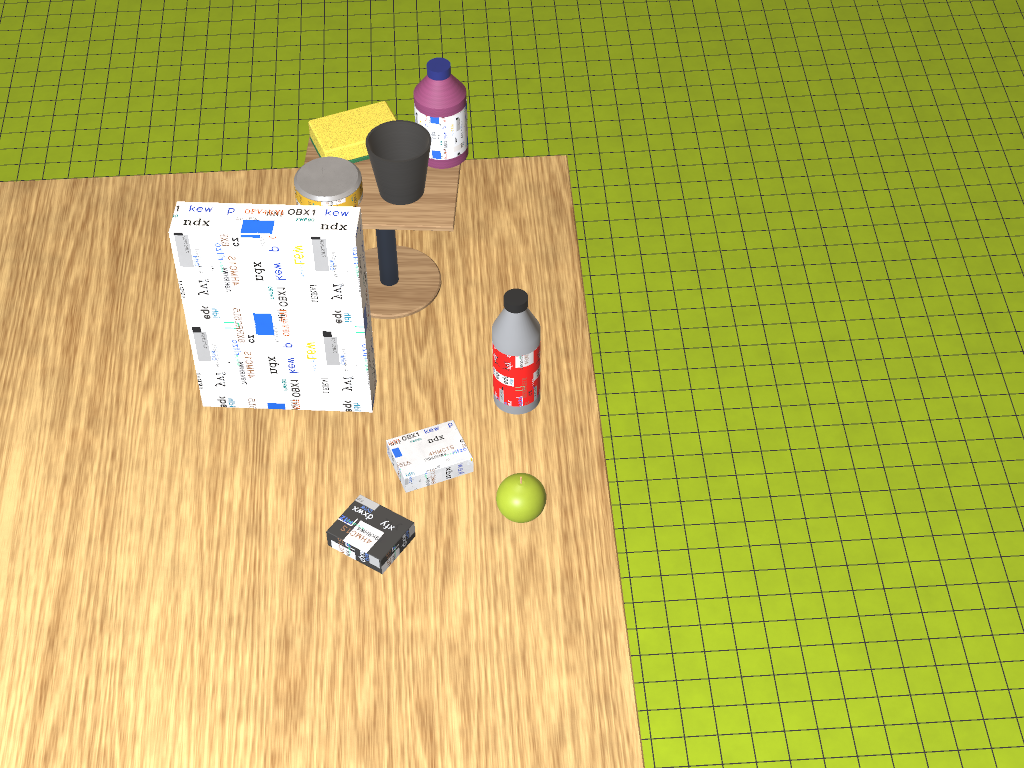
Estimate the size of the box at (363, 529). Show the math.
True span ≈ 8.7 cm
Opposite edges: (339, 517), (402, 550)
Span in pixels = sqrt((402 - 339)^2 + (550 - 517)^2) = 71 px
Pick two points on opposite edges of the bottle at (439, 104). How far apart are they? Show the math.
True span ≈ 14.6 cm
Opposite edges: (438, 58), (442, 168)
Span in pixels = sqrt((442 - 438)^2 + (168 - 58)^2) = 110 px
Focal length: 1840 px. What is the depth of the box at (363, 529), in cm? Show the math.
Distance = focal length * true span / span in pixels = 1840 * 8.7 / 71 = 225.5 cm
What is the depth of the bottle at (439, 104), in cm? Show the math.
Distance = focal length * true span / span in pixels = 1840 * 14.6 / 110 = 244.2 cm
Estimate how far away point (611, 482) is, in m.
3.073
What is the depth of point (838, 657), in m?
2.829
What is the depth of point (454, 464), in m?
2.251
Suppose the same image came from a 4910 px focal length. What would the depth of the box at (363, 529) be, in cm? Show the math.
Distance = focal length * true span / span in pixels = 4910 * 8.7 / 71 = 601.6 cm
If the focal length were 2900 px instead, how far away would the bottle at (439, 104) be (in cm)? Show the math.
Distance = focal length * true span / span in pixels = 2900 * 14.6 / 110 = 384.9 cm
